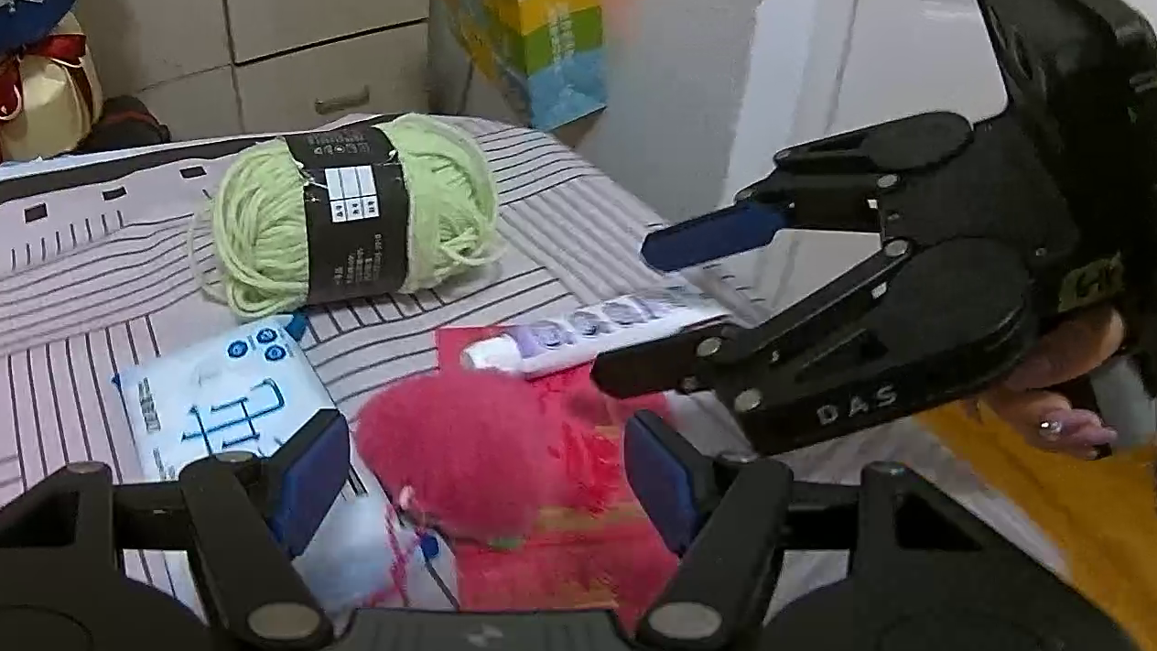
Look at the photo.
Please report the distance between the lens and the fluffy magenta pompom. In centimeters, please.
20.2
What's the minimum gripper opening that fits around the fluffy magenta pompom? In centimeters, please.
5.4
